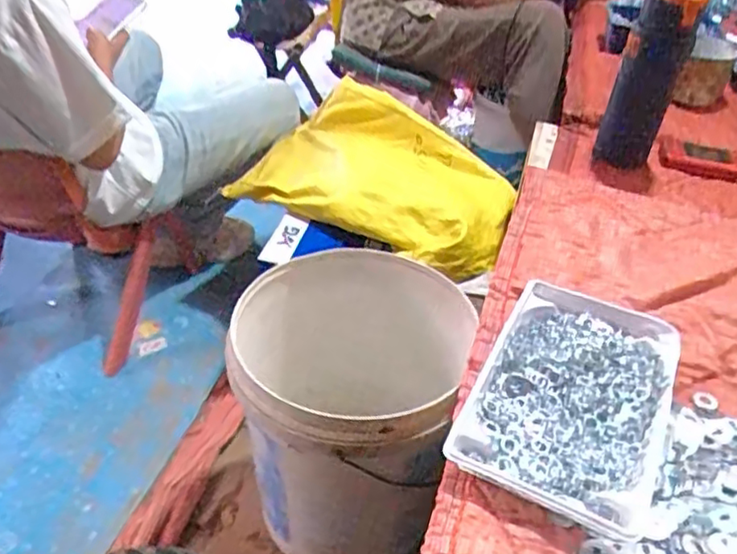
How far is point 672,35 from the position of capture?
2.216ft

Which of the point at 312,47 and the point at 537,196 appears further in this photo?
the point at 312,47

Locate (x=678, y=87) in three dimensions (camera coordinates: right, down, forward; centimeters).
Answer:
(42.3, -25.8, 86.6)

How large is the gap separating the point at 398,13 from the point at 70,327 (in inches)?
32.21

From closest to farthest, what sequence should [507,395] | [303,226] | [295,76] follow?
[507,395], [303,226], [295,76]

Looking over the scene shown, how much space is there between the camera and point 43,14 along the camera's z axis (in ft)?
2.239

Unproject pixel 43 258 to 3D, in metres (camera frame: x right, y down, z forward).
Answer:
(-0.632, -0.037, 1.236)

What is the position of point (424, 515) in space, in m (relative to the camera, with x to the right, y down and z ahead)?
(0.067, 0.285, 0.759)

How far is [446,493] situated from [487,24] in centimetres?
83.7

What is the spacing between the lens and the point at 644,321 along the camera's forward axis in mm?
615

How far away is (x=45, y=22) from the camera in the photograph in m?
0.687

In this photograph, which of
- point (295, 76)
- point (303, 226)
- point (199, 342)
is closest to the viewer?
point (303, 226)

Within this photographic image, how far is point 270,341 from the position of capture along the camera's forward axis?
0.856 m

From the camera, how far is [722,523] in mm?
462

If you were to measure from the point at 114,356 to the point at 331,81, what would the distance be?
0.709 metres

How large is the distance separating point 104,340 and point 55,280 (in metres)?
0.179

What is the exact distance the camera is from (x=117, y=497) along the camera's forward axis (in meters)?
0.962

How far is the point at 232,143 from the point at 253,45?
411 millimetres

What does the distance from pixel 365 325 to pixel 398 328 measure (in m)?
0.046

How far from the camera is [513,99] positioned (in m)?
1.210

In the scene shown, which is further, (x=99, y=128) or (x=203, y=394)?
(x=203, y=394)

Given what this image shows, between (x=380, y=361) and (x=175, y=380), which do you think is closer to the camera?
(x=380, y=361)

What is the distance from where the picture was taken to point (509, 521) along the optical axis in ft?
1.560
